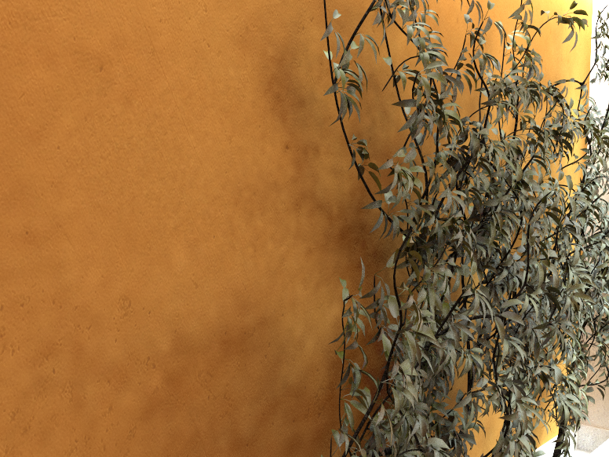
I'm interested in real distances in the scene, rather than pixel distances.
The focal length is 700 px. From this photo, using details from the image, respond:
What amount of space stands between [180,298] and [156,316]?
0.26 feet

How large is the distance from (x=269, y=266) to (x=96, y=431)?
0.63 m

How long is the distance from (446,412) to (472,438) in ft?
0.41

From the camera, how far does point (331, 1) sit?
210cm

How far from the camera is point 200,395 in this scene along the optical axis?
5.83 feet

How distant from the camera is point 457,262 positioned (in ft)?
9.25

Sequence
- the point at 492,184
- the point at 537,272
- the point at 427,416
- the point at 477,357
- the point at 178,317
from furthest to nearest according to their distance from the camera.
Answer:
1. the point at 537,272
2. the point at 492,184
3. the point at 427,416
4. the point at 477,357
5. the point at 178,317

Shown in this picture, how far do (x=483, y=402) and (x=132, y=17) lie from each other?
2.02 meters

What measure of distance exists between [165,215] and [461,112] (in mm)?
1549

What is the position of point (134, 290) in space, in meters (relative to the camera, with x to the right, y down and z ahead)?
(-0.39, 0.14, 1.60)

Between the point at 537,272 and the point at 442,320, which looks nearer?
the point at 442,320

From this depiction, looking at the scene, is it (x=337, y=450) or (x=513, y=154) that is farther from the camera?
(x=513, y=154)

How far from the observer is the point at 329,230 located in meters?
2.15

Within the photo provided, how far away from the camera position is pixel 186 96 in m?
1.69

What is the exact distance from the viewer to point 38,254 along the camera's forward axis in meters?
1.42

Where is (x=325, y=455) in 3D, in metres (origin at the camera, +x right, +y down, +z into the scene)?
(0.07, 0.70, 2.19)

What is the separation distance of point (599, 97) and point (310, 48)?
258cm

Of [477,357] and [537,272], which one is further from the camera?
[537,272]

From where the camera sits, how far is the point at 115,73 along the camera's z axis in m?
1.53

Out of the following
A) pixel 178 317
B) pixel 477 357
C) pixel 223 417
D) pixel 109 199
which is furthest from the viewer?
pixel 477 357

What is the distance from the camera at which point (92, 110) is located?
4.90 feet

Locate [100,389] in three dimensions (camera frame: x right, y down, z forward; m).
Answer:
(-0.45, 0.35, 1.55)

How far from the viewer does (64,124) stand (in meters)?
1.44
